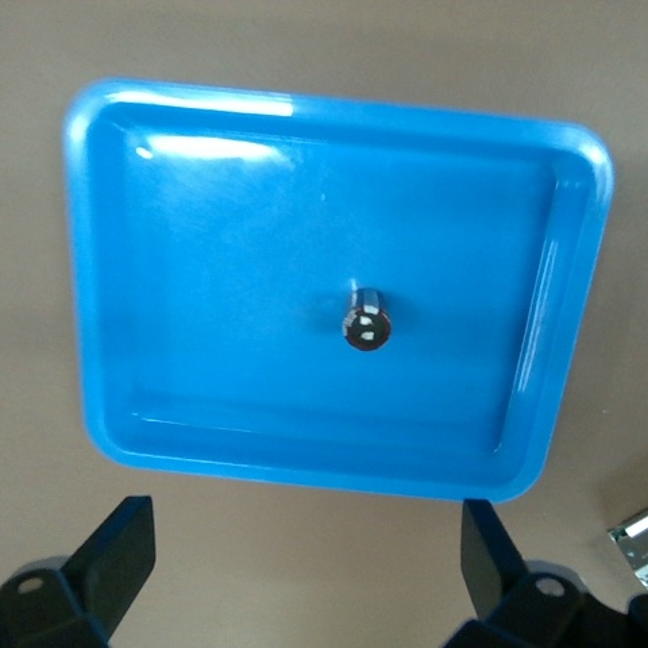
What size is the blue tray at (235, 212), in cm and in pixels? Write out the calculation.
Actual span: about 33.3 cm
Edges: (74, 266), (580, 319)
Apparent span = sqrt((580 - 74)^2 + (319 - 266)^2) = 509 px
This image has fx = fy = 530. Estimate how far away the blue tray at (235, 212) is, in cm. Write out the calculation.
Depth = focal length * actual span / apparent span = 530 * 33.3 / 509 = 34.7 cm
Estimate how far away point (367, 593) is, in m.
0.456
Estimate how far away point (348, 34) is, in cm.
31.6
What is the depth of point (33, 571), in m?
0.108
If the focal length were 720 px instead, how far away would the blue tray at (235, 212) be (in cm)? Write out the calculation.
Depth = focal length * actual span / apparent span = 720 * 33.3 / 509 = 47.1 cm
